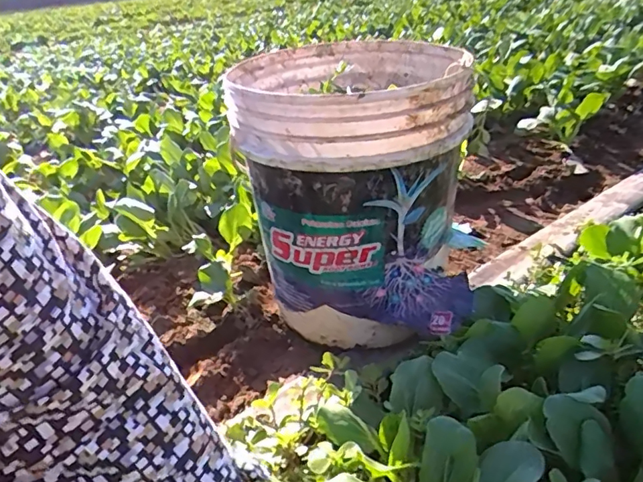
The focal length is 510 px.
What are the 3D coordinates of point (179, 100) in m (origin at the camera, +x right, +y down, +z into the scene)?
(-0.501, -0.499, 1.807)

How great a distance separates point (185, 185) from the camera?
0.987 m

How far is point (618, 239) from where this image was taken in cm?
70.0

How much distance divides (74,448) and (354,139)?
401mm

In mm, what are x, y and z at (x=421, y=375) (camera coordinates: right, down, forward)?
(103, 139, 526)

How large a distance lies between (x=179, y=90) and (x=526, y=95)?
4.077 feet

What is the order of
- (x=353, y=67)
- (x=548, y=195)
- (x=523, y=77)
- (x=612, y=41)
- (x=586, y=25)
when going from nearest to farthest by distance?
1. (x=353, y=67)
2. (x=548, y=195)
3. (x=523, y=77)
4. (x=612, y=41)
5. (x=586, y=25)

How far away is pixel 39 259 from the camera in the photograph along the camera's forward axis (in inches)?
9.01

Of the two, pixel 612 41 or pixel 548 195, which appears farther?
pixel 612 41

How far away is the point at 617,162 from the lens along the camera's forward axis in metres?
1.160

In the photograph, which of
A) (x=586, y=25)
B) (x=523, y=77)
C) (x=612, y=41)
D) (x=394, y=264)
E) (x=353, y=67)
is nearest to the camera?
(x=394, y=264)

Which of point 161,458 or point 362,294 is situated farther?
point 362,294

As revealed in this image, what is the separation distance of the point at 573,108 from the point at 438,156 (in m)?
0.739

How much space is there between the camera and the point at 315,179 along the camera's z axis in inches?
22.89

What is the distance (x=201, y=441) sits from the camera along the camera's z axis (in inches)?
10.40

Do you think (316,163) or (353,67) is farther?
(353,67)

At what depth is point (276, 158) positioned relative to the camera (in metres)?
0.593

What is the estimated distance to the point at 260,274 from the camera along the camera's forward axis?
2.990 feet

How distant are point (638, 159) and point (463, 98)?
2.646ft

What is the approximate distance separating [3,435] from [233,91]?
463mm

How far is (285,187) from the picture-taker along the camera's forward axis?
617 millimetres

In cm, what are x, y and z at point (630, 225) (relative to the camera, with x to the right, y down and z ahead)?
(45.6, -2.3, 75.4)

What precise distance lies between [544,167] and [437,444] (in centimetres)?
85.9
